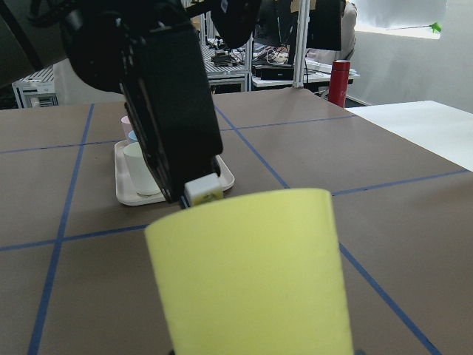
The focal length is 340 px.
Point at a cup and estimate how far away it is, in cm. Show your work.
Location: (145, 185)
Endpoints: (127, 146), (150, 195)
Apparent size = √((150 - 127)² + (195 - 146)²) = 54 px
True size ≈ 9.8 cm
Distance = focal length · true size / apparent size = 340 · 9.8 / 54 = 61.7 cm
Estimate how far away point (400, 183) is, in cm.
67.5
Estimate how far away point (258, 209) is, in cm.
11.6
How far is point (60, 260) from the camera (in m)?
0.475
